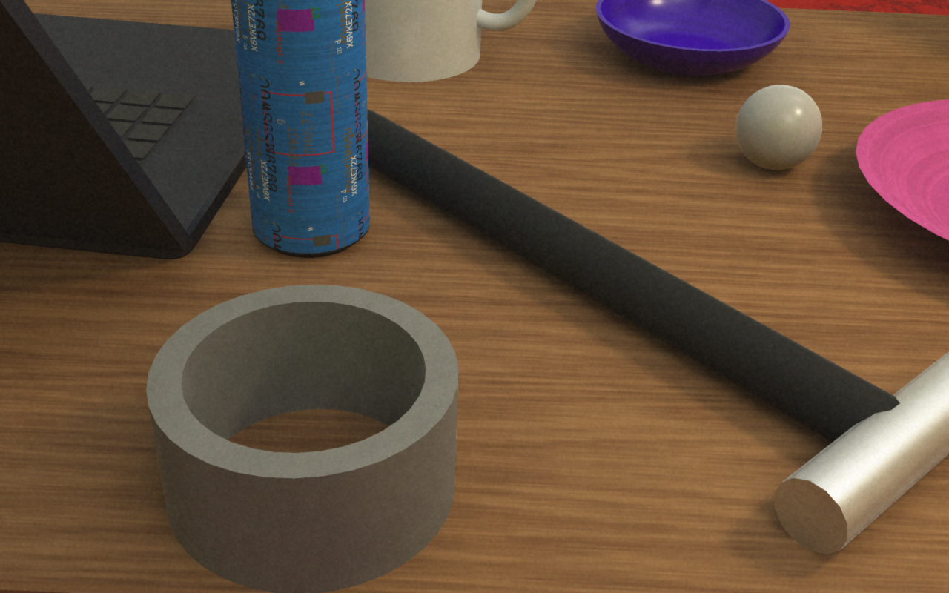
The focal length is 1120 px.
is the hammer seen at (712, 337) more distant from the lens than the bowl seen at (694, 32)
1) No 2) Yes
1
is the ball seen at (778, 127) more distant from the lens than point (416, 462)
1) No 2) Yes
2
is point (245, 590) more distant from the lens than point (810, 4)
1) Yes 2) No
2
